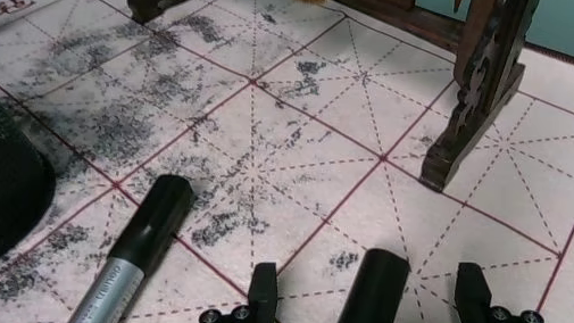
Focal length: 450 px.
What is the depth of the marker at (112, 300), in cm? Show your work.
True size ≈ 1.6 cm
Edge pixels: (91, 287), (126, 309)
Size in the image = sqrt((126 - 91)^2 + (309 - 287)^2) = 41 px
Distance from the camera = focal length * true size / size in the image = 450 * 1.6 / 41 = 17.6 cm
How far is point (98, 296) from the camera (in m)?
0.177
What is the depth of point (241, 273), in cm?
20.0
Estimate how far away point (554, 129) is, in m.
0.261
